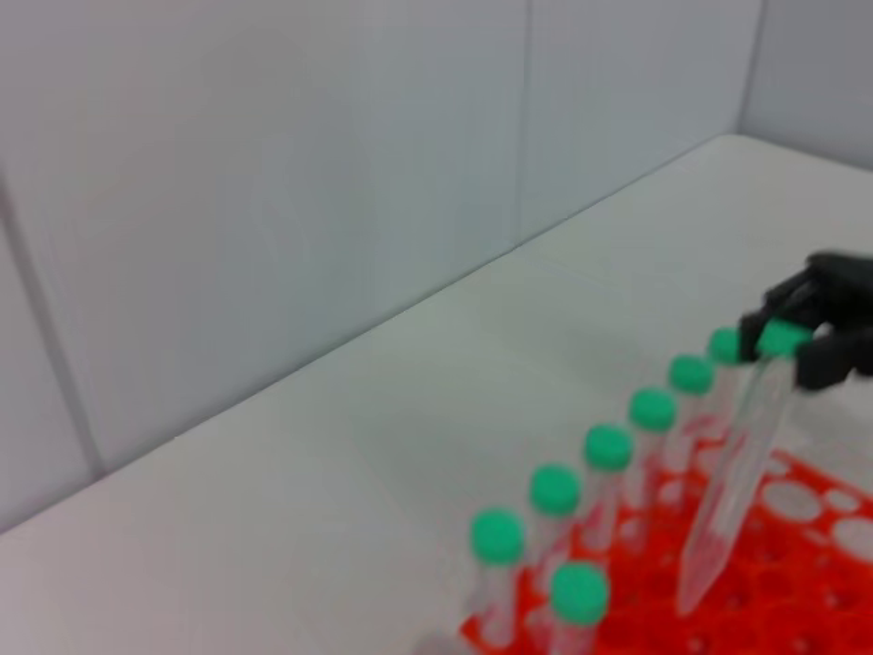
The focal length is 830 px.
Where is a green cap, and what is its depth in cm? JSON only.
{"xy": [580, 586], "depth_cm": 29.8}
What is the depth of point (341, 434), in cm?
53.3
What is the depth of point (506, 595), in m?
0.332
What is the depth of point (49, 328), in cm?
43.9
